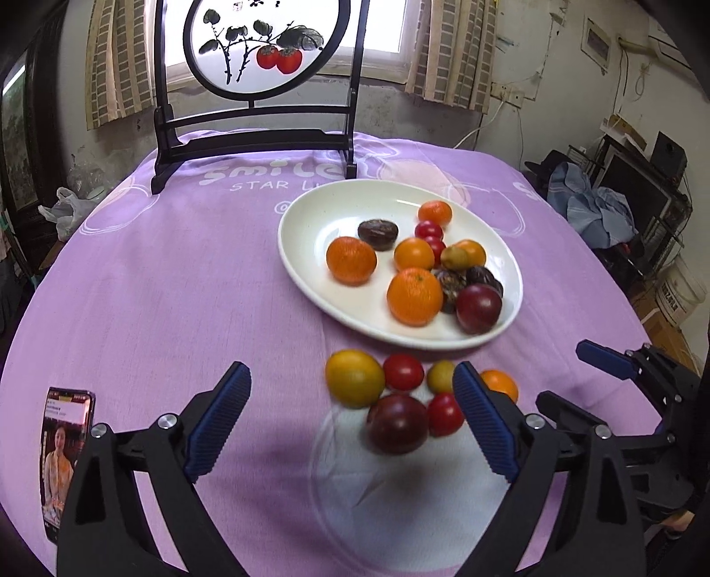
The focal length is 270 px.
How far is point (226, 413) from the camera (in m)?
0.087
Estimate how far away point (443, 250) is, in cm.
24.8
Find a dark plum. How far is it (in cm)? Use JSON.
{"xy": [397, 424], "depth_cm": 14.1}
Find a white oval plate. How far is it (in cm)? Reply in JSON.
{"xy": [311, 222], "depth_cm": 28.7}
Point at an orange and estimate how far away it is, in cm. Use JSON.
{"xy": [502, 384], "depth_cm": 16.5}
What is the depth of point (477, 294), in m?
0.193
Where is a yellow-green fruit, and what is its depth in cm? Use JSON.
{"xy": [354, 377], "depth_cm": 16.2}
